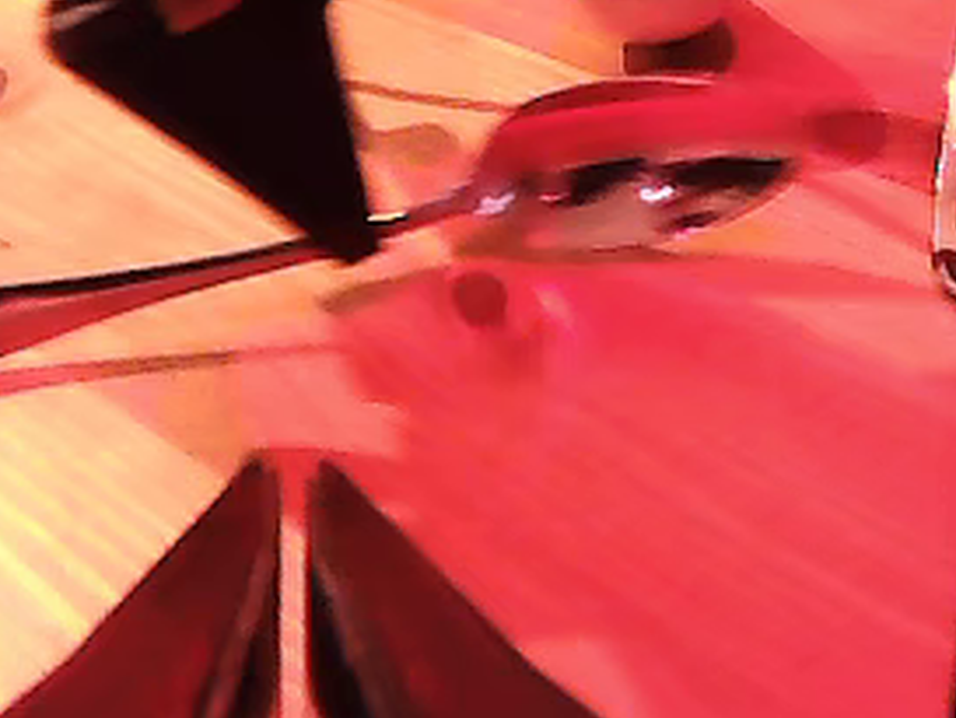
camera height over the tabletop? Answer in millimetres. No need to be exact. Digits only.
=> 230
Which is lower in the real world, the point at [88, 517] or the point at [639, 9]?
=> point at [88, 517]
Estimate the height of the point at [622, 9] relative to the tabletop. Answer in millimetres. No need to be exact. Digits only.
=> 23
